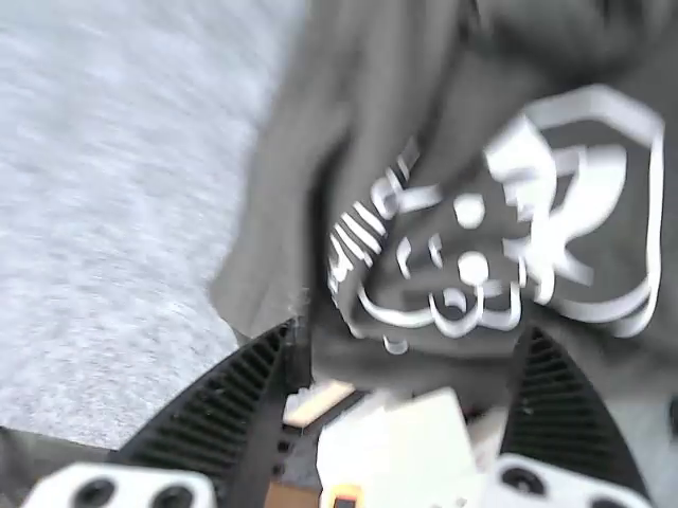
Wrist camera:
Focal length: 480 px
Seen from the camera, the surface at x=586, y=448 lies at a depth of 0.084m.
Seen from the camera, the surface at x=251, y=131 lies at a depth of 0.187m.
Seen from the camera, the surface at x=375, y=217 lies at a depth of 0.190m.
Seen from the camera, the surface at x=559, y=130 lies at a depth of 0.181m.
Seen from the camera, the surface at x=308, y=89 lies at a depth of 0.180m.
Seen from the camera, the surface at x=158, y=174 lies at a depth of 0.195m.
